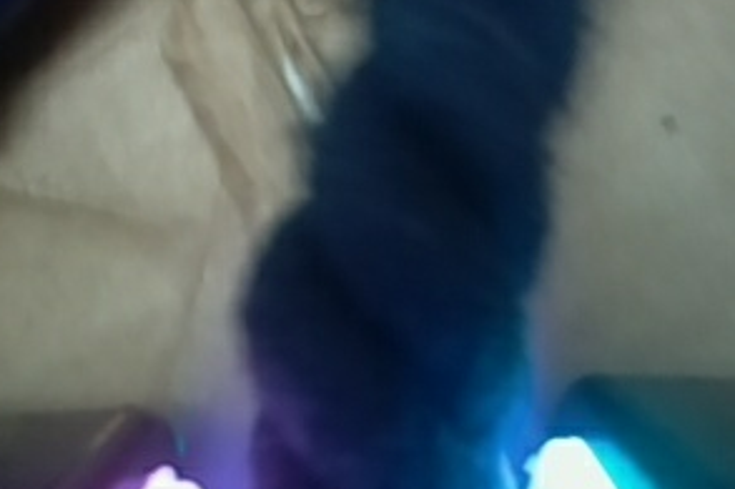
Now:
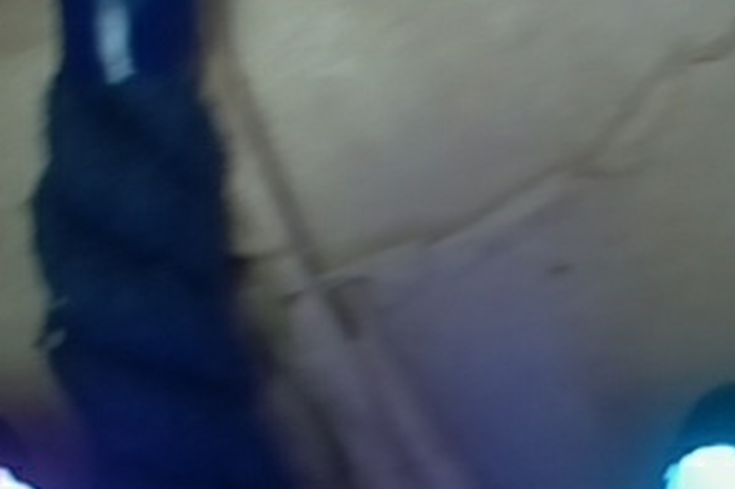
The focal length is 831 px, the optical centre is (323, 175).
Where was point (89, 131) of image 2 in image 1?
moved
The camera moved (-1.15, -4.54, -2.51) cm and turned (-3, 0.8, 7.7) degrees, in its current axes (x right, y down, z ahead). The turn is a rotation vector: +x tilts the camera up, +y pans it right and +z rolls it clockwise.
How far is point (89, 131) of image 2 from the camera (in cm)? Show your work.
Match in image 1: it moved, so can't triangulate
Estimated depth ≈ 7.5 cm
